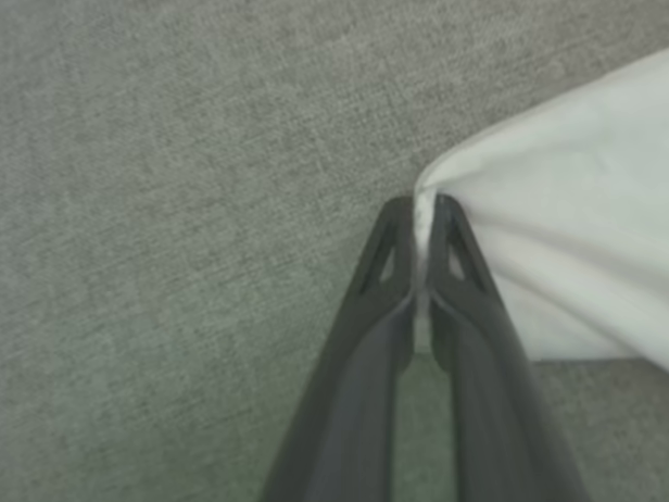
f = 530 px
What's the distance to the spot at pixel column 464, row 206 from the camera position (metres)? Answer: That's 0.098 metres.
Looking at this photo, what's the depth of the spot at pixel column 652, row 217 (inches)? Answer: Around 3.5 inches.
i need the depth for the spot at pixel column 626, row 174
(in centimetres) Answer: It's about 8.9 centimetres away.
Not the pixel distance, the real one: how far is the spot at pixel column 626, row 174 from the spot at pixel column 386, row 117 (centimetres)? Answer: My estimate is 4.7 centimetres.
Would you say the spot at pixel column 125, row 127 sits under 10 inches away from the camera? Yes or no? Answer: Yes.
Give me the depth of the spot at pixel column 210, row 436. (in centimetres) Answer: 11.4 centimetres from the camera.
